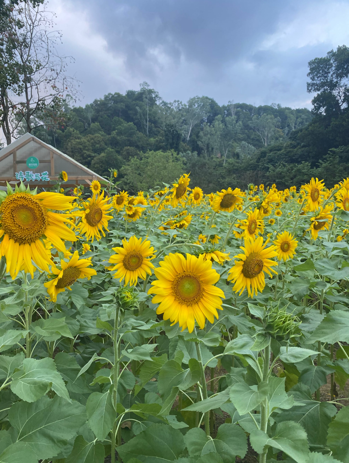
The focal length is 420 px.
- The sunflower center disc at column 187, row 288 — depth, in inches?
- 41.2 in
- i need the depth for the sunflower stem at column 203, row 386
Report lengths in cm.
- 99.6 cm
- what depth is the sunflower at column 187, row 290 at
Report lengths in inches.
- 41.0 in
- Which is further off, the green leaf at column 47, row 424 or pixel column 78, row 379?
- Pixel column 78, row 379
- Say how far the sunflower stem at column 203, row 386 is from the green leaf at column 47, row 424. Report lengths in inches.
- 14.2 in
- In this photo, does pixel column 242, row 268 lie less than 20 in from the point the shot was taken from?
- No
